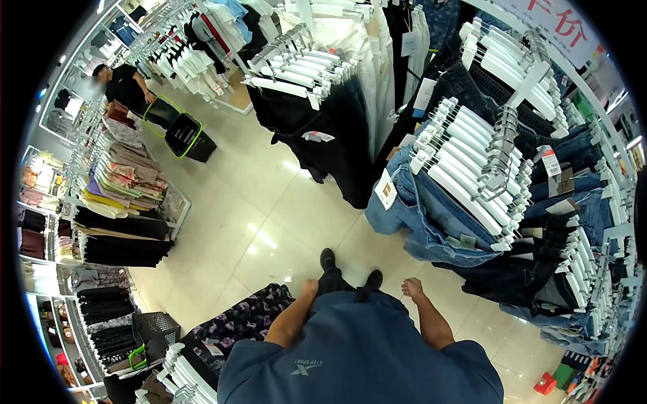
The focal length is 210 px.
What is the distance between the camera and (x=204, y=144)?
75.80 inches

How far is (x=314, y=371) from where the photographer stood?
21.7 cm

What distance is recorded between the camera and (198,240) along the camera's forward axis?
1.801 meters

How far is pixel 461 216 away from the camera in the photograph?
394 millimetres

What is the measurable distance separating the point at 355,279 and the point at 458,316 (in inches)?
37.92

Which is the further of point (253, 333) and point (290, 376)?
point (253, 333)

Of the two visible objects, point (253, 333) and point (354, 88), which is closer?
point (354, 88)

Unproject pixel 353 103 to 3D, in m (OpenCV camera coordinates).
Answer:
(0.056, -0.322, 0.524)

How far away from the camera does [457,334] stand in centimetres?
138.1

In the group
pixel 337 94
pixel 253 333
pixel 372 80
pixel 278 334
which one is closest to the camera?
pixel 278 334

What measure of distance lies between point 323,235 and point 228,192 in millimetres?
1063

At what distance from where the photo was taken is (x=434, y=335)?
0.412 metres

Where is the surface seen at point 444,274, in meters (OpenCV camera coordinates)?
(0.830, 0.434, 1.362)

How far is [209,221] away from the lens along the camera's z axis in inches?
71.07

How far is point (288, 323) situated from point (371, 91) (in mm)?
718

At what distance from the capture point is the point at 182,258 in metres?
1.735

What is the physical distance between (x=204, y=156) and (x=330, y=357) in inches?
93.97

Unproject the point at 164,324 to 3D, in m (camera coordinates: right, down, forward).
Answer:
(-1.763, 1.120, 1.372)

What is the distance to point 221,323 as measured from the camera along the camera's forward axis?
24.56 inches

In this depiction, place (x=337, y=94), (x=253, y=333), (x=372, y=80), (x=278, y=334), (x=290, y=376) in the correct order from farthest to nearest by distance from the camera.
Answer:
1. (x=253, y=333)
2. (x=372, y=80)
3. (x=337, y=94)
4. (x=278, y=334)
5. (x=290, y=376)

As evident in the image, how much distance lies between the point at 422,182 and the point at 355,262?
1136mm

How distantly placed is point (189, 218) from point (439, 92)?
239.2cm
